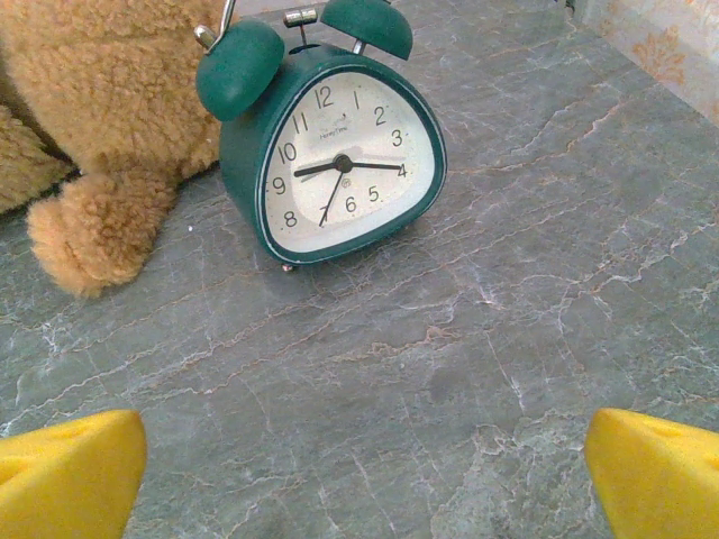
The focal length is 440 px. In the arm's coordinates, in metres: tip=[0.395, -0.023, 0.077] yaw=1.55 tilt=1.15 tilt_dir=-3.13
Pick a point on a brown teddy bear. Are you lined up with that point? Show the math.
Brown teddy bear: at (98, 98)
Going straight down, the gripper lands at: (382, 497)
Gap right in the picture ≈ -0.116 m
Gap up in the picture ≈ 0.145 m
Picture right, in the arm's axes = (cos(yaw), sin(yaw)) = (cos(1.55), sin(1.55)) = (0.021, 1.000)
Picture up, in the arm's axes = (-sin(yaw), cos(yaw)) = (-1.000, 0.021)
Move = gap right × picture right + gap up × picture up = -0.116 × (0.021, 1.000) + 0.145 × (-1.000, 0.021) = (-0.147, -0.113) m
Target = tip + move = (0.395, -0.023) + (-0.147, -0.113) = (0.248, -0.136) m
Length of the move = √((-0.147)² + (-0.113)²) = 0.185 m
Lined up (within 0.02 m)? 0.185 ≥ 0.02, so no
